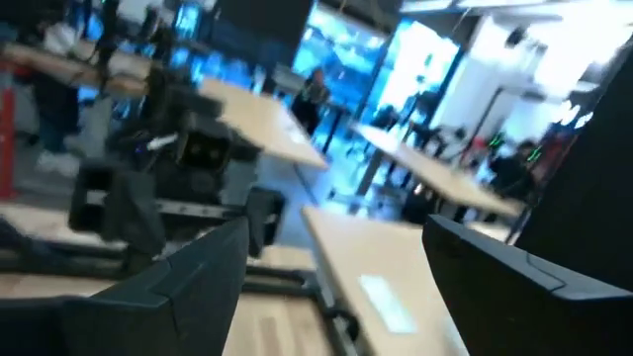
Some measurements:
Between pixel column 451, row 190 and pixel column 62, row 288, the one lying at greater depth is pixel column 451, row 190.
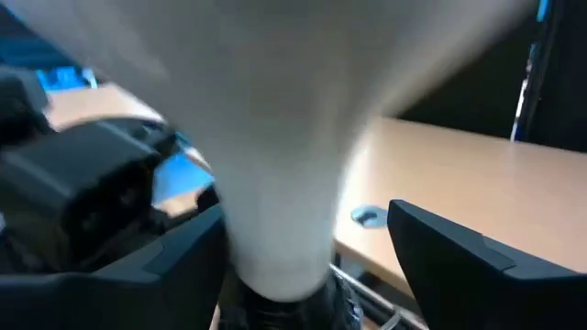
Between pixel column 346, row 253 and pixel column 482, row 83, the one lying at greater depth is pixel column 482, row 83.
